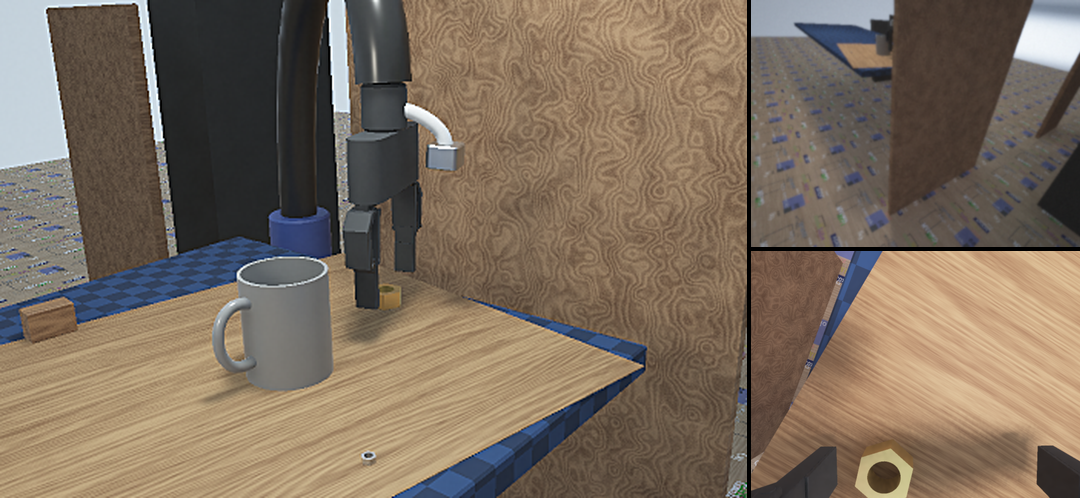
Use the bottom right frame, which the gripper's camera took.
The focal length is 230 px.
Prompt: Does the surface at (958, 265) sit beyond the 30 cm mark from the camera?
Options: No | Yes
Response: No

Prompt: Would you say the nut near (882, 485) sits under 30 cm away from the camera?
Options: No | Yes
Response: Yes

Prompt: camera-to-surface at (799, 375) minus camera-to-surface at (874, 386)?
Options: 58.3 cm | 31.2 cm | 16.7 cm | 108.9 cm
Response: 58.3 cm

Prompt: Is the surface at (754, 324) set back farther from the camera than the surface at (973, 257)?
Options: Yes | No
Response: Yes

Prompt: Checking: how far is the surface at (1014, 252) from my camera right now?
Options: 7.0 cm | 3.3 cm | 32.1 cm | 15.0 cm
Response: 15.0 cm

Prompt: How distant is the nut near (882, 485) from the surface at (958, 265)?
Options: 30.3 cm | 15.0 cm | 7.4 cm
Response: 15.0 cm

